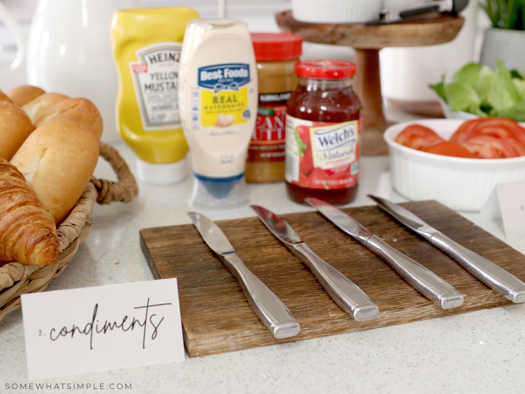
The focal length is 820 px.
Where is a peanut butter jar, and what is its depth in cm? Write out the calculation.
Position in the image: (272, 104)
Edges: (263, 181), (279, 32)
Apparent size = √((279 - 263)² + (181 - 32)²) = 150 px
True size ≈ 16.1 cm
Depth = focal length × true size / apparent size = 820 × 16.1 / 150 = 88.0 cm
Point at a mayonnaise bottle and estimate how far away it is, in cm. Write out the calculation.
Position in the image: (218, 107)
Edges: (216, 19), (219, 207)
Apparent size = √((219 - 216)² + (207 - 19)²) = 188 px
True size ≈ 18.6 cm
Depth = focal length × true size / apparent size = 820 × 18.6 / 188 = 81.1 cm
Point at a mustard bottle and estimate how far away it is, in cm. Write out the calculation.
Position in the image: (150, 89)
Edges: (146, 8), (157, 183)
Apparent size = √((157 - 146)² + (183 - 8)²) = 175 px
True size ≈ 18.5 cm
Depth = focal length × true size / apparent size = 820 × 18.5 / 175 = 86.7 cm
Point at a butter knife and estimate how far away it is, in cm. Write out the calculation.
Position in the image: (394, 258)
Edges: (309, 197), (459, 305)
Apparent size = √((459 - 309)² + (305 - 197)²) = 185 px
True size ≈ 15.7 cm
Depth = focal length × true size / apparent size = 820 × 15.7 / 185 = 69.6 cm
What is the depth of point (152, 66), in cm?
85.3
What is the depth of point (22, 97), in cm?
81.3
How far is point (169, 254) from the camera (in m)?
0.729
